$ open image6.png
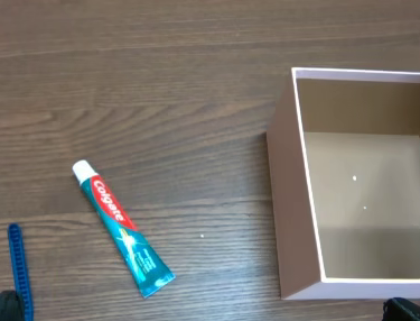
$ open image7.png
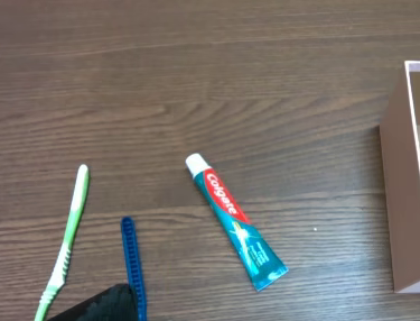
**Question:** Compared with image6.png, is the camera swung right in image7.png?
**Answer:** no

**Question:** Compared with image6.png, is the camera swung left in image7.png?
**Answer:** yes

